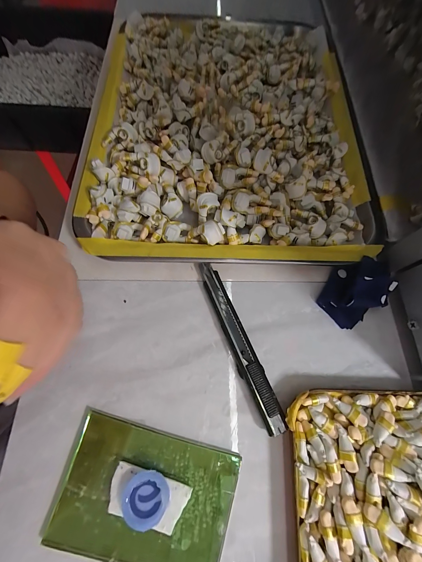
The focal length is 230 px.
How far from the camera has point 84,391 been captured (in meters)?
0.164

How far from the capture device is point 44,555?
0.442ft

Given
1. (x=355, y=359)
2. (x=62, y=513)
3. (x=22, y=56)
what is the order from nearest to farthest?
1. (x=62, y=513)
2. (x=355, y=359)
3. (x=22, y=56)

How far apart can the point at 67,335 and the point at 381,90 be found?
1.318ft

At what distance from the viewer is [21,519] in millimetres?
140

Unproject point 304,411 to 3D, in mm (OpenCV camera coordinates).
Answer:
(64, 89, 158)

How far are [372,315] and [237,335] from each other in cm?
11.4

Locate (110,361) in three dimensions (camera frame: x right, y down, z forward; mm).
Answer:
(-74, 60, 171)

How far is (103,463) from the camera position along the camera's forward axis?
146 millimetres

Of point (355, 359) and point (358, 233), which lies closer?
point (355, 359)

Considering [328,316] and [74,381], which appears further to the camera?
[328,316]

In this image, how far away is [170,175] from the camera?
0.211 meters

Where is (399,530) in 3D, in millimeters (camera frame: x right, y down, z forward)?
(99, 132, 122)

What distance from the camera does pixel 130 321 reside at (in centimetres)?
18.2

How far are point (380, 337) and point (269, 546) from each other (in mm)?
159

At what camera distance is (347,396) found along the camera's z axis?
6.43 inches

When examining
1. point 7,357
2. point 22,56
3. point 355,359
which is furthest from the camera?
point 22,56

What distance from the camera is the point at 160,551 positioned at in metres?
0.133

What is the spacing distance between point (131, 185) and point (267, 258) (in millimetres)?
130

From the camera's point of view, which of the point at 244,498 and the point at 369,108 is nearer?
the point at 244,498

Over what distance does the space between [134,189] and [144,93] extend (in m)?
0.117

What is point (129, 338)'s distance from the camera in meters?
0.178

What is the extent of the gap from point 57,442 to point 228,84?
0.339 meters
